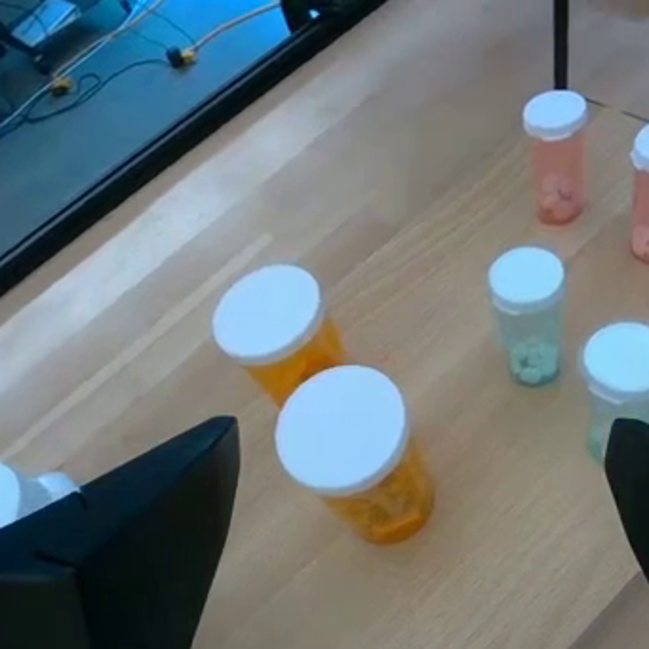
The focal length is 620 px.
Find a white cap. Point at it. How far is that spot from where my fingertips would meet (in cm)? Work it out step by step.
Where the fingertips would meet: pixel (422, 455), depth ≈ 11.0 cm
White cap: pixel (345, 421), depth ≈ 20.0 cm
Ahead = object depth − fingertip depth = 20.0 − 11.0 = 9.0 cm
Right of the fingertips ≈ -1.7 cm
Down from the fingertips ≈ 0.5 cm
Total distance = √(ahead² + right² + down²) = √(9.0² + (-1.7)² + 0.5²) = 9.2 cm
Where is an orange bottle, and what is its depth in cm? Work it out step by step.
Pixel: (273, 326)
Opposite edges: (234, 359), (321, 300)
Size in pixels = √((321 − 234)² + (359 − 300)²) = 105 px
Physical size ≈ 3.9 cm
Distance = focal length × physical size ÷ size in pixels = 620 × 3.9 ÷ 105 = 23.0 cm
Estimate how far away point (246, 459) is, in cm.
28.2
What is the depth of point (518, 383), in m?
0.265
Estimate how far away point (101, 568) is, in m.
0.065
